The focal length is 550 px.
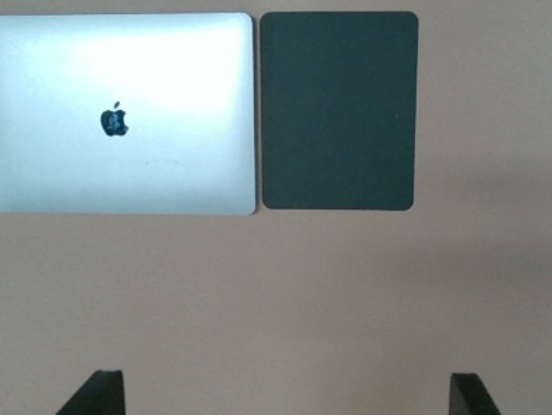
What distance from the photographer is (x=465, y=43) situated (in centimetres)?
55.2

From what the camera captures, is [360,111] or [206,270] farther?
[206,270]

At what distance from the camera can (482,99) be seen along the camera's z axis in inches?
22.08

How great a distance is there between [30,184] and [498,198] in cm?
51.6

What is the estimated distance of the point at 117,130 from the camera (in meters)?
0.61

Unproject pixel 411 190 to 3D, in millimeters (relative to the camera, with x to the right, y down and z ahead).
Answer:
(147, -18, 588)

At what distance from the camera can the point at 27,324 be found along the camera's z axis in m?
0.67

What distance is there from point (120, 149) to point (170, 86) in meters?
0.09

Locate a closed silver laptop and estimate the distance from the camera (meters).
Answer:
(113, 114), 0.607 meters

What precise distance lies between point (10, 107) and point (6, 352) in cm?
28.9

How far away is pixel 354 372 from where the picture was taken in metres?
0.64

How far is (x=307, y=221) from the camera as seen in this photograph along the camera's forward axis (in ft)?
2.00

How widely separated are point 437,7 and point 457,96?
93 millimetres

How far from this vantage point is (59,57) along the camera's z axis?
1.978 feet

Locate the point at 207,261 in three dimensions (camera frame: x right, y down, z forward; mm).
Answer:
(-75, 61, 631)

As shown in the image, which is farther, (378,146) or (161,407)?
(161,407)

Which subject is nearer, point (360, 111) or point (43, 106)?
point (360, 111)

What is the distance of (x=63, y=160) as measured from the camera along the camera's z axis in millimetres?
626
